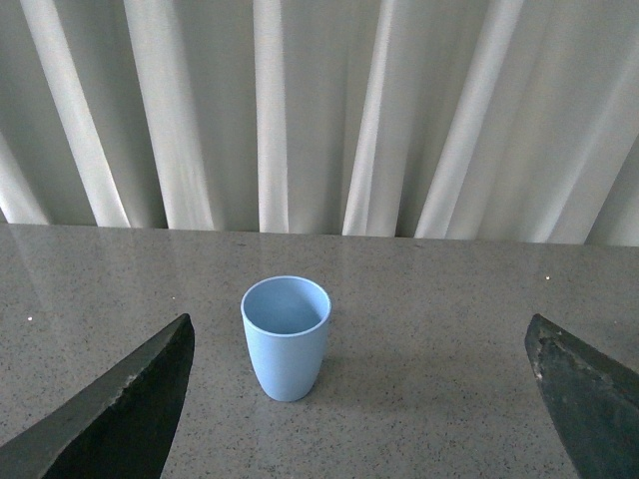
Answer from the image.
**Question:** What is the depth gap between the gripper fingertips and the blue cup, along the approach direction only? I need it in meters.
**Answer:** 0.23 meters.

**Question:** Left/right offset of the blue cup with respect to the end effector? I need it in meters.
**Answer:** 0.04 meters left.

